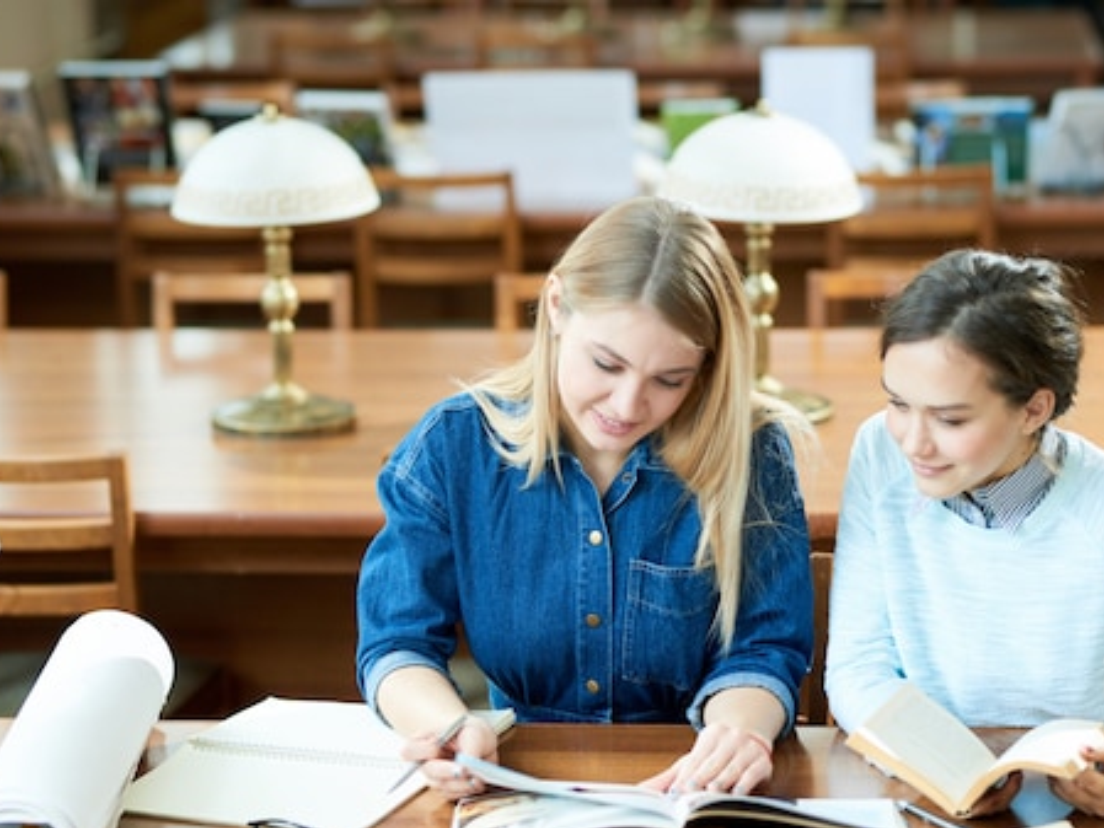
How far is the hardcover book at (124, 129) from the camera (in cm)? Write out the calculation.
Endpoints: (105, 60), (105, 184)
Real size ≈ 28.6 cm
Apparent size = 184 - 60 = 124 px
Focal length ≈ 2400 px
Depth = focal length · real size / apparent size = 2400 · 28.6 / 124 = 553.5 cm
